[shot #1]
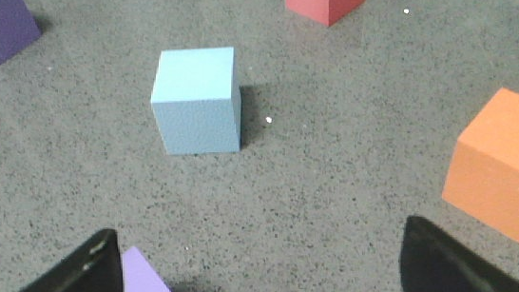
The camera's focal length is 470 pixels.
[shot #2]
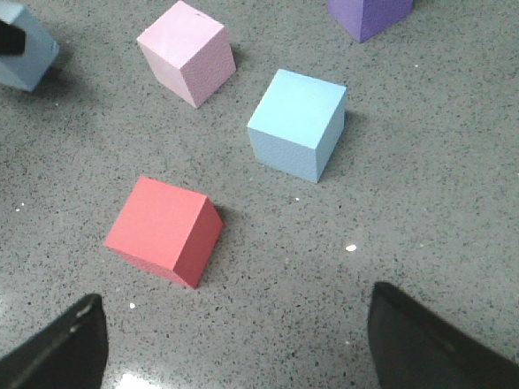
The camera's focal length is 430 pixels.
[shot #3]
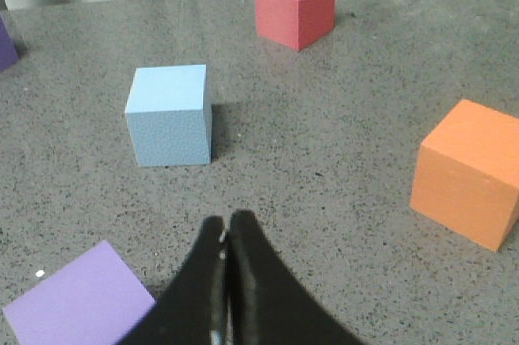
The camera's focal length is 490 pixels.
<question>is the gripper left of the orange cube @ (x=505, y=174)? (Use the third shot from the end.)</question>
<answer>Yes.</answer>
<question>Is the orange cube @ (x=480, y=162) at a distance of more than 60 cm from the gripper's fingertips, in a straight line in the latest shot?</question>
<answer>No.</answer>
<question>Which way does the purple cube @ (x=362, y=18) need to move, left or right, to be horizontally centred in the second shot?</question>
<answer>left</answer>
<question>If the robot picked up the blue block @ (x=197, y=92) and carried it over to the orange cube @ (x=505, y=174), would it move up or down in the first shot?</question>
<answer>down</answer>
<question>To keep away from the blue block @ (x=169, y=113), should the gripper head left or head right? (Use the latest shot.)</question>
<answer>right</answer>
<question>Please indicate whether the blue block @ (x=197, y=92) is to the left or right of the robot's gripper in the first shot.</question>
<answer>left</answer>
